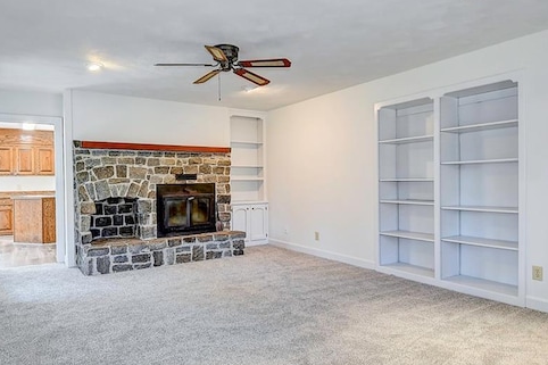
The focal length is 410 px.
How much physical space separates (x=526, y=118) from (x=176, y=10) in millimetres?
3166

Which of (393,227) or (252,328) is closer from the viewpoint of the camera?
(252,328)

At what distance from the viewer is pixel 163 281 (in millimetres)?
4804

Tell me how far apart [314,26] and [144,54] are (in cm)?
172

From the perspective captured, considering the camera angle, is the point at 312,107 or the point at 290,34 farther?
the point at 312,107

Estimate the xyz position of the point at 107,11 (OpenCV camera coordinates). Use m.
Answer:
(-1.23, -1.26, 3.00)

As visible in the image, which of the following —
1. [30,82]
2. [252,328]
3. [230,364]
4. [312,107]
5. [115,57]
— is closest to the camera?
[230,364]

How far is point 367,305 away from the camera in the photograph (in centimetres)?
383

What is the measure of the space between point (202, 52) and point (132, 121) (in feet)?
8.39

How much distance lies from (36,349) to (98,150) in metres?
3.28

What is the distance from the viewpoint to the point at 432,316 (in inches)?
138

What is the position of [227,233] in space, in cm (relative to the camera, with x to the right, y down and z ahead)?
(-71, 79, 628)

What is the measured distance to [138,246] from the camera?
214 inches

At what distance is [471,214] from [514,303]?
3.57 feet

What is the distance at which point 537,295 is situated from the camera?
145 inches

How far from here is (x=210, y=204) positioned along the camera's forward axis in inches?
259

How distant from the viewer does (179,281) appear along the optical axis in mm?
4787

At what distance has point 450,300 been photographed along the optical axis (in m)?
3.97

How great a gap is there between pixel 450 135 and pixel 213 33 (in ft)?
9.23

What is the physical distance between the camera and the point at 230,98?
20.2 ft

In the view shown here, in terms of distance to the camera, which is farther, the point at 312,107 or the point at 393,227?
the point at 312,107

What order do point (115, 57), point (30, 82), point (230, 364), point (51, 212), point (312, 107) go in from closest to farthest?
point (230, 364) → point (115, 57) → point (30, 82) → point (312, 107) → point (51, 212)

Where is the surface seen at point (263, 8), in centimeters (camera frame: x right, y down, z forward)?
(-8, -128, 300)
